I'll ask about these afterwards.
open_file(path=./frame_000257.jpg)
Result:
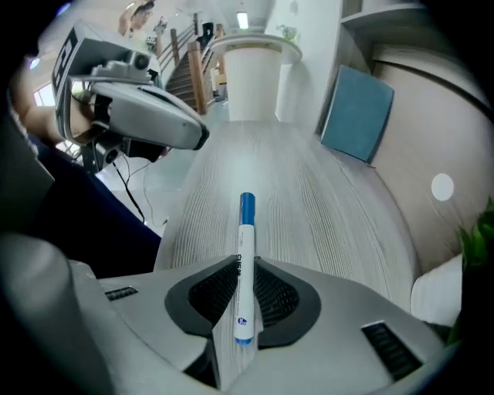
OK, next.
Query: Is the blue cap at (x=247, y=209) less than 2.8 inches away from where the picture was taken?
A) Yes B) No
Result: B
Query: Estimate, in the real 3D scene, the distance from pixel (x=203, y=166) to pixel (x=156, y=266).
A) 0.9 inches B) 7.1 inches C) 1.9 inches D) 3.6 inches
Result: B
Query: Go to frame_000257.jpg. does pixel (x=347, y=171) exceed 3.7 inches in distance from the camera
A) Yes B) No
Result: A
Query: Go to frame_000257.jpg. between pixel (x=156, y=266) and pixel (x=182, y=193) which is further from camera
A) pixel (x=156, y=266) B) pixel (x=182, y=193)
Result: B
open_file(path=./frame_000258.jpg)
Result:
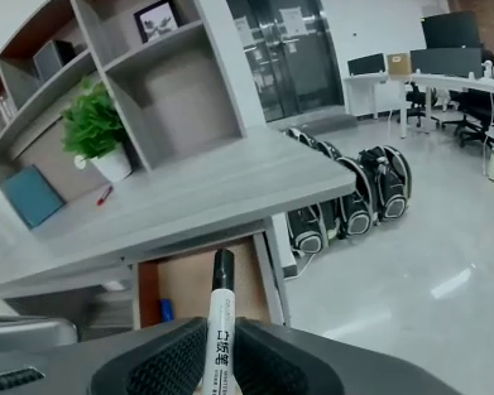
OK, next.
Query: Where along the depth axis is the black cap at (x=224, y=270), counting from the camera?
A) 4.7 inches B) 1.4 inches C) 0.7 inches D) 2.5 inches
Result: A
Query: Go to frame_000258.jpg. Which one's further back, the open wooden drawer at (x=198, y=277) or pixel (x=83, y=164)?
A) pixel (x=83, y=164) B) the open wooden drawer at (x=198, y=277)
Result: A
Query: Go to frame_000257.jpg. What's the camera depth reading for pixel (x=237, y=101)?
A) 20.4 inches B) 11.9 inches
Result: A
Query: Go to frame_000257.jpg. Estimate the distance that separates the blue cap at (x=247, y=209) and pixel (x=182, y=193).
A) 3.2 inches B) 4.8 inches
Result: B
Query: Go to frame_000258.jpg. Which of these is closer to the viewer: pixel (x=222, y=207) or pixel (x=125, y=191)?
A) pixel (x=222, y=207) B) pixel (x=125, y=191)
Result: A
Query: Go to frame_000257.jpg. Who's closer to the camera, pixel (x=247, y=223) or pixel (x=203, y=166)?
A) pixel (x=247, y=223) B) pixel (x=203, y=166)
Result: A
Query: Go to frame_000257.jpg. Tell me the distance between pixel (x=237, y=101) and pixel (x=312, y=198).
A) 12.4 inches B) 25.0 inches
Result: B
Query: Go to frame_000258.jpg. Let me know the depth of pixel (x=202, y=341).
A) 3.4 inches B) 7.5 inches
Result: A
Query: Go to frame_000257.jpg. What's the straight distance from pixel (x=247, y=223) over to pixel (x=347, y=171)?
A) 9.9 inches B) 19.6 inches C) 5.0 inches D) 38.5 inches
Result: A
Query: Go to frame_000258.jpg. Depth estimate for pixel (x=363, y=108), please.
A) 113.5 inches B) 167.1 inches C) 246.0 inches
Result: A
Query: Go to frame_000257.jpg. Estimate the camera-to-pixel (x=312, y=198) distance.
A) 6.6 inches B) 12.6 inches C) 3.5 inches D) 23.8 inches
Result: A
